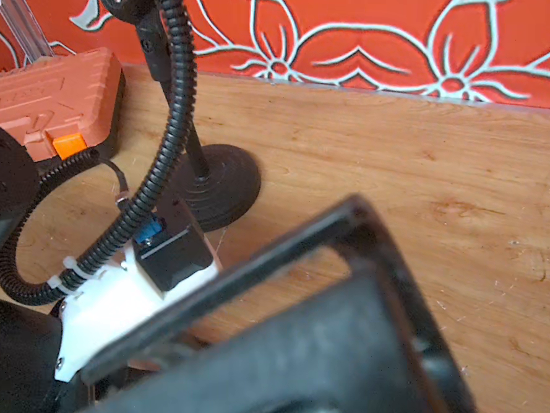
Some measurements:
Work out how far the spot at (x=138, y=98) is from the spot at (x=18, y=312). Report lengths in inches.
The spot at (x=138, y=98) and the spot at (x=18, y=312) are 18.3 inches apart.
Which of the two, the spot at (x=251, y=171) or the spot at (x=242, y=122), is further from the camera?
Comparing the spot at (x=242, y=122) and the spot at (x=251, y=171), the more distant object is the spot at (x=242, y=122).
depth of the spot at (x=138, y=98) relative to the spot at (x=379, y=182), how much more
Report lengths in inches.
How much farther the spot at (x=138, y=98) is than the spot at (x=379, y=182) from the camera: 7.9 inches.
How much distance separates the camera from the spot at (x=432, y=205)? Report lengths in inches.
Relative to the camera, the spot at (x=432, y=205) sits at a depth of 15.2 inches.
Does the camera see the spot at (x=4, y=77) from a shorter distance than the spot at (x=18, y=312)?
No.
